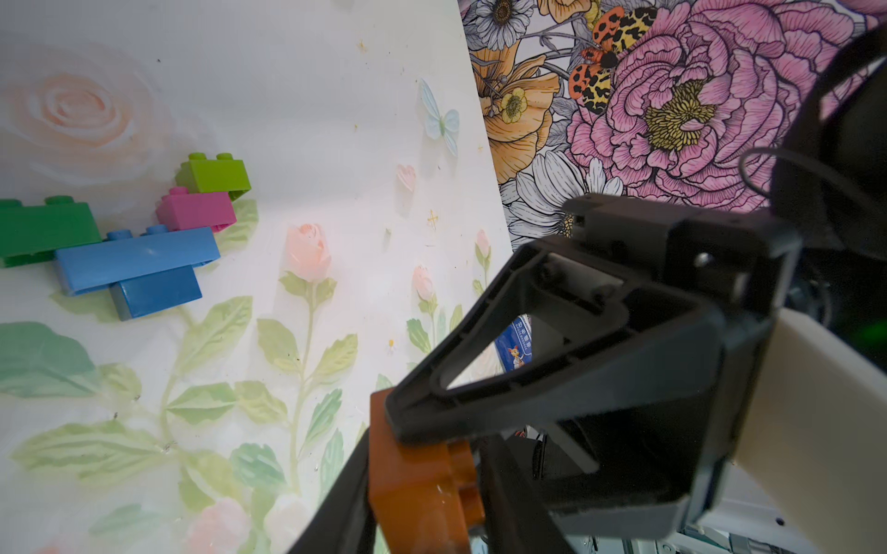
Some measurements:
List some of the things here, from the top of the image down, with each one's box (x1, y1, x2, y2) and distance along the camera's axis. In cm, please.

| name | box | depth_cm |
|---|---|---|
| lime green toy brick | [176, 152, 251, 201] | 19.4 |
| pink toy brick | [156, 187, 237, 233] | 18.3 |
| light blue toy brick | [55, 225, 220, 296] | 15.0 |
| light blue toy brick | [110, 265, 202, 320] | 16.8 |

